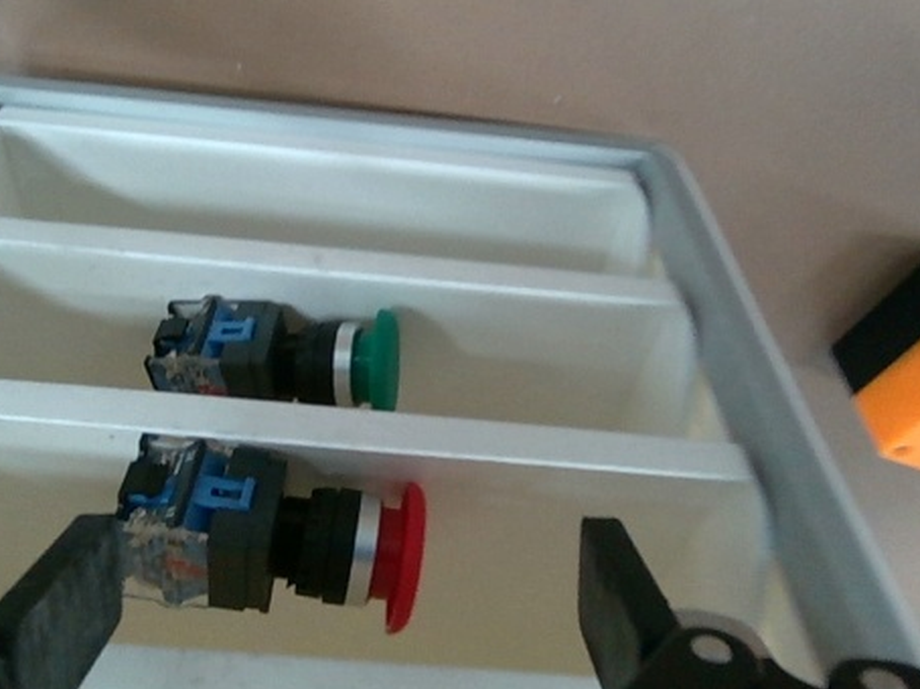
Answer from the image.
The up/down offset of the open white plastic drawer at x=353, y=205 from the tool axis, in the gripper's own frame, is 0.07 m up.
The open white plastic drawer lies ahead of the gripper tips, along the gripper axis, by 0.16 m.
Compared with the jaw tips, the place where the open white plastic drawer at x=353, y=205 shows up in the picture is higher.
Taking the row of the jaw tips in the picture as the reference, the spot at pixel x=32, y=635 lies below it.
